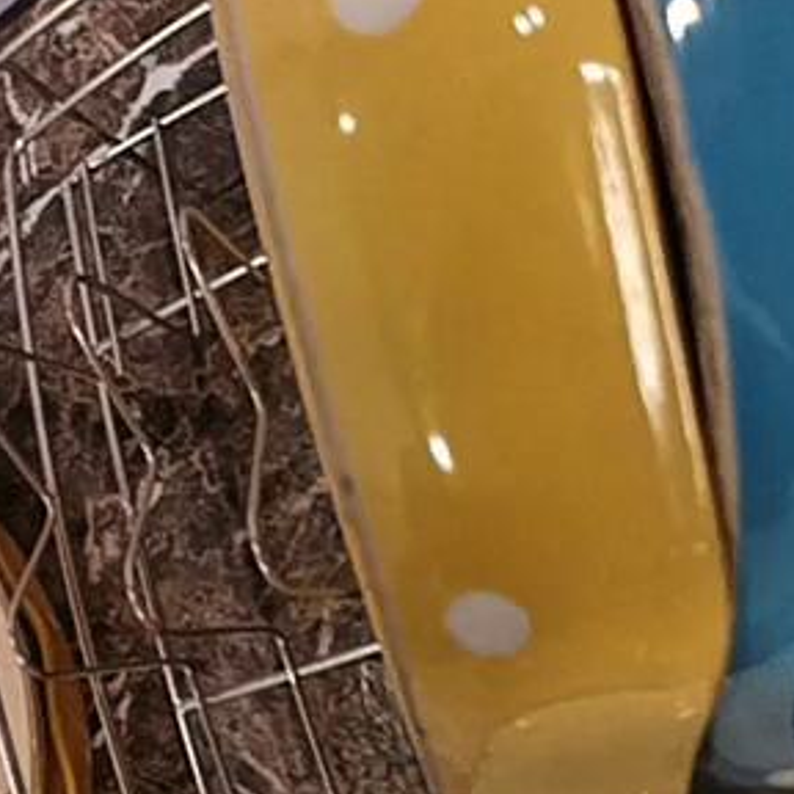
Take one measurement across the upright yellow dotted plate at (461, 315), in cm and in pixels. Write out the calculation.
Actual size: about 2.8 cm
Edge pixels: (283, 313), (659, 227)
Size in pixels = sqrt((659 - 283)^2 + (313 - 227)^2) = 386 px
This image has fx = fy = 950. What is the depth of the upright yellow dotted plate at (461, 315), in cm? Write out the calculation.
Distance = focal length * actual size / size in pixels = 950 * 2.8 / 386 = 6.9 cm
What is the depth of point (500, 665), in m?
0.07
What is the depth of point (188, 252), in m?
0.30
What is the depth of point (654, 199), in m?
0.06
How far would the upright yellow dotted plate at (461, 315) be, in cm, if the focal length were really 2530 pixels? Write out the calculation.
Distance = focal length * actual size / size in pixels = 2530 * 2.8 / 386 = 18.4 cm
